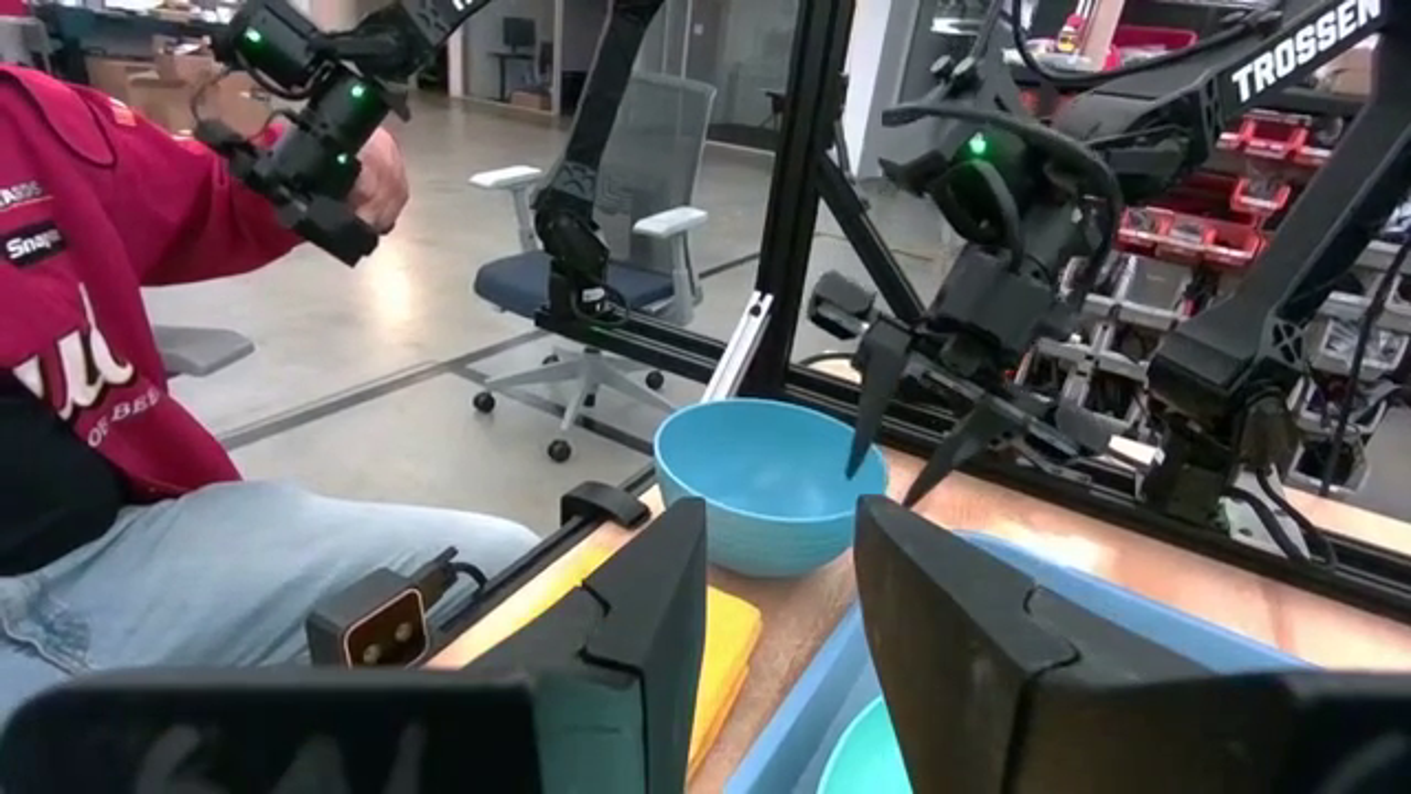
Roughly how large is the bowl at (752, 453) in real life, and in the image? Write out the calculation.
Real size ~ 14.1 cm
Edge pixels: (662, 488), (885, 488)
Size in the image = 885 - 662 = 223 px
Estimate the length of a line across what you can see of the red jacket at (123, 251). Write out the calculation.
Real size ~ 28.6 cm
Edge pixels: (77, 431), (156, 128)
Size in the image = sqrt((156 - 77)**2 + (431 - 128)**2) = 313 px
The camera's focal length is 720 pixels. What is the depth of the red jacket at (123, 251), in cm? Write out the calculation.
Distance = focal length * real size / size in the image = 720 * 28.6 / 313 = 65.8 cm
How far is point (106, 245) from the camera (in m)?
0.606
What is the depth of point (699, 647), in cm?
9.1
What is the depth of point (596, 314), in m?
0.785
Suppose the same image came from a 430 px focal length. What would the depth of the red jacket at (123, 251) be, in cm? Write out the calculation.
Distance = focal length * real size / size in the image = 430 * 28.6 / 313 = 39.3 cm
